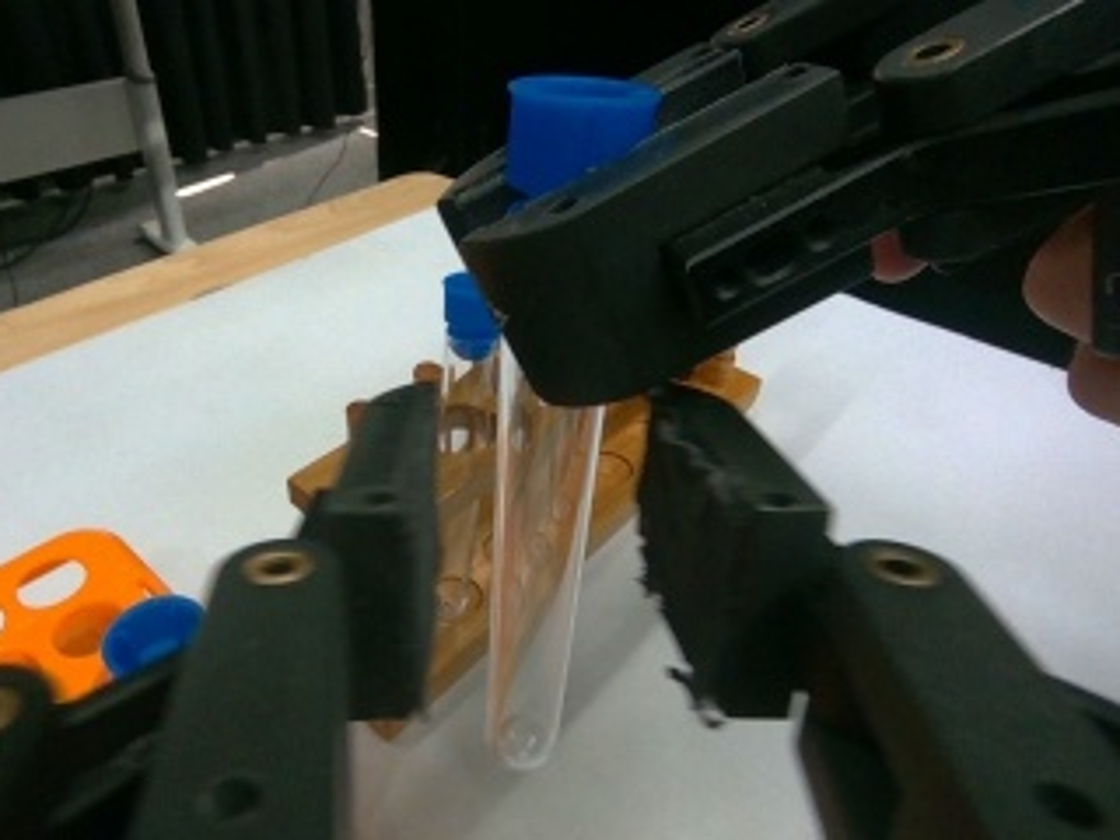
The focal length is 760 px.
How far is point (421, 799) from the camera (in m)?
0.215
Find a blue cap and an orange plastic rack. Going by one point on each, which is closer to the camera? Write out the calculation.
Blue cap: at (582, 117), depth ≈ 8.4 cm
Orange plastic rack: at (33, 614), depth ≈ 20.2 cm
Comparison: 8.4 < 20.2
Closer to the camera: blue cap
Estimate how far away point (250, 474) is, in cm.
31.8
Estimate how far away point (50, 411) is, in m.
0.347
